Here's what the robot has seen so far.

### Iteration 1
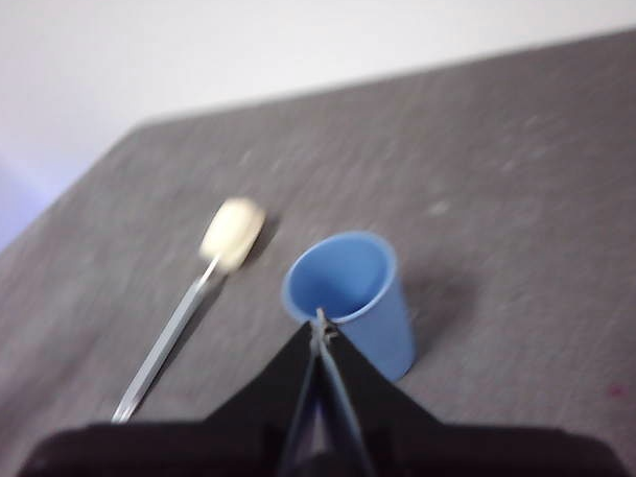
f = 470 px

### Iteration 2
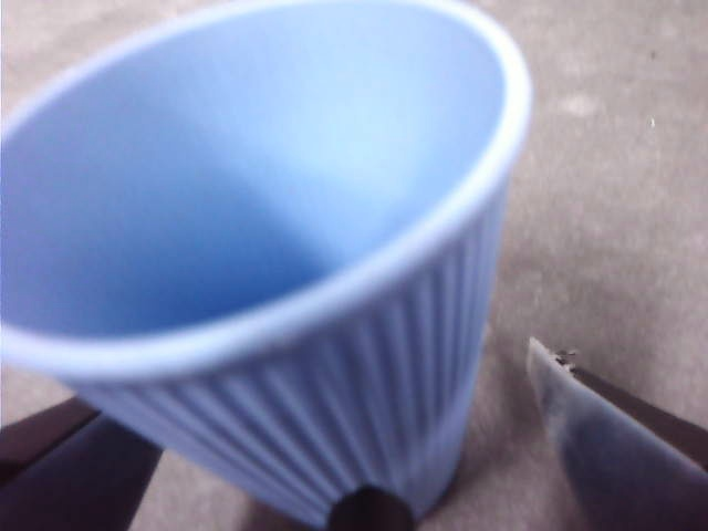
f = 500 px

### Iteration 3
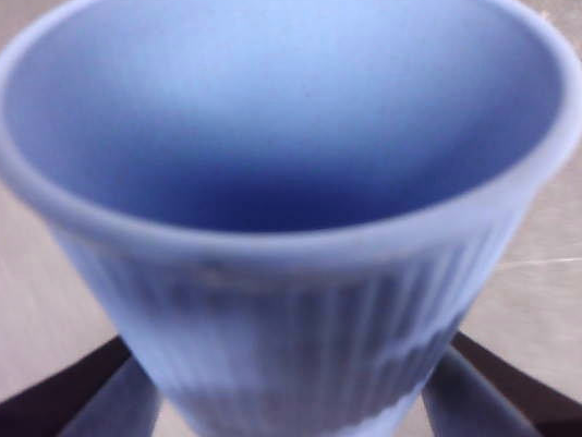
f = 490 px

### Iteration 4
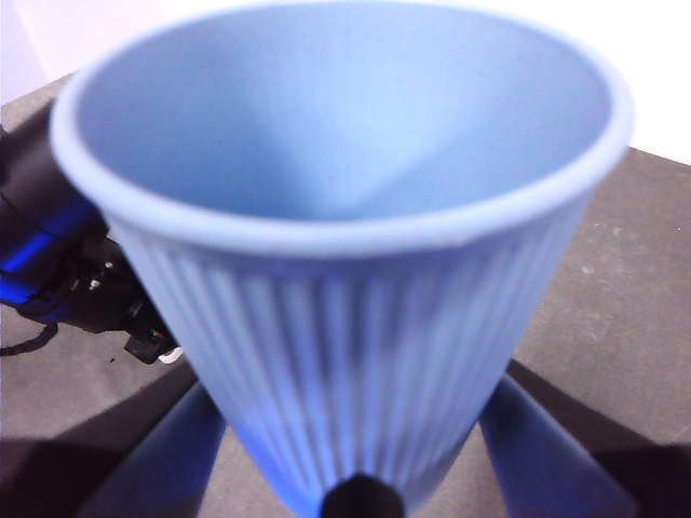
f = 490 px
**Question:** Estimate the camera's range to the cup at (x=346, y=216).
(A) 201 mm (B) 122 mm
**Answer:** (B) 122 mm

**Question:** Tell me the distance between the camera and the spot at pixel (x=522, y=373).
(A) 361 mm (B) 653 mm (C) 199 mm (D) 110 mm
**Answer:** (D) 110 mm

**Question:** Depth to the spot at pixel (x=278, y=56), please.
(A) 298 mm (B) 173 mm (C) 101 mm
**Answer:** (C) 101 mm

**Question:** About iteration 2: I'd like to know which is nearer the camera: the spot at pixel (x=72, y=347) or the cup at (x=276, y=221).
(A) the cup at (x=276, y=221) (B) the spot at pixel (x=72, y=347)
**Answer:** (B) the spot at pixel (x=72, y=347)

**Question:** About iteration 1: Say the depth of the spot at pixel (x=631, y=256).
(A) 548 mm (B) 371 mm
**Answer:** (B) 371 mm

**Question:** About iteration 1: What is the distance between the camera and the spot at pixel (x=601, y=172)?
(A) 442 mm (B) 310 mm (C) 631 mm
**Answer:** (A) 442 mm

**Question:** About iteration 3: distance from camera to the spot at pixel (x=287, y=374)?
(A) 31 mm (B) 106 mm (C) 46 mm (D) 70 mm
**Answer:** (D) 70 mm

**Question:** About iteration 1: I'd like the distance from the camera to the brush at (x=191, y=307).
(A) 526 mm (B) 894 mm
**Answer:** (A) 526 mm

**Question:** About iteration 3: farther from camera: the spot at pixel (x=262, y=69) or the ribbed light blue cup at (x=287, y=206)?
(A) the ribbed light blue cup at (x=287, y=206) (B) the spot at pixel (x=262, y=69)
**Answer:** (A) the ribbed light blue cup at (x=287, y=206)

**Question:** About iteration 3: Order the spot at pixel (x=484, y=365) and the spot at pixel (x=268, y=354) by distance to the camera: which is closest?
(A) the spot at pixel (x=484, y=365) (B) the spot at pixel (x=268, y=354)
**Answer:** (B) the spot at pixel (x=268, y=354)

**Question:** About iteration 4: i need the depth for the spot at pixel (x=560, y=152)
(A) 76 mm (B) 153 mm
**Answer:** (A) 76 mm

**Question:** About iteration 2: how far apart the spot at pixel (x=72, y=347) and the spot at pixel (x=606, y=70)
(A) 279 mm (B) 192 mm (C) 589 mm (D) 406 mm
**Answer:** (A) 279 mm

